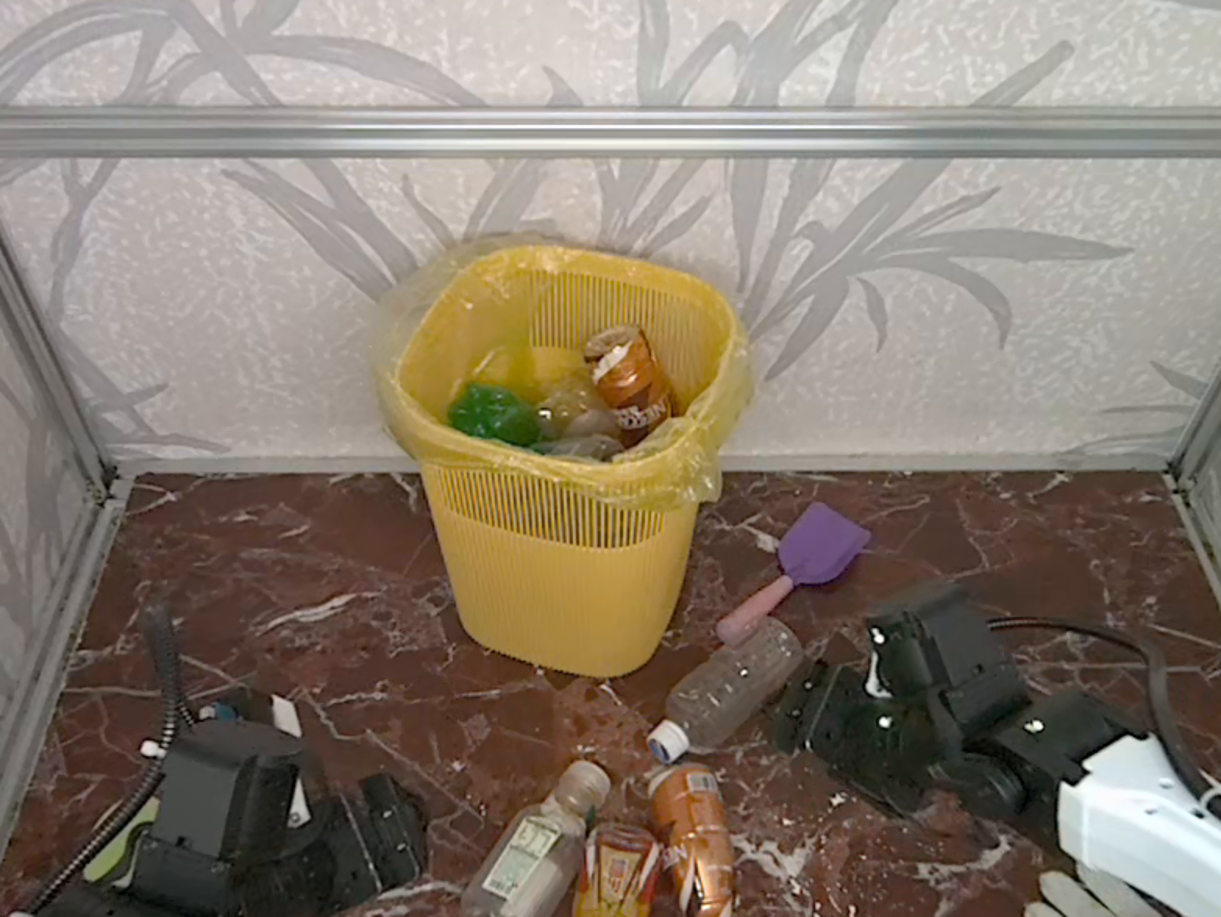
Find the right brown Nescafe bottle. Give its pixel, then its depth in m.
(634, 388), 1.009 m
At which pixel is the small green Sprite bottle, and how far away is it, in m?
(495, 411), 1.002 m
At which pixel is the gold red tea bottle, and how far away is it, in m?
(614, 881), 0.880 m
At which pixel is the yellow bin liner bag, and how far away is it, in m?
(452, 305), 0.961 m
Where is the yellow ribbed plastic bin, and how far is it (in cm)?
(576, 549), 90.3 cm
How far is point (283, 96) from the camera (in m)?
0.965
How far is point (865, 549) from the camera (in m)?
1.153
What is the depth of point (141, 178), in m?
1.020
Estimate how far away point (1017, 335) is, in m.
1.174
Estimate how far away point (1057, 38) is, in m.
0.939
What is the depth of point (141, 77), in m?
0.951
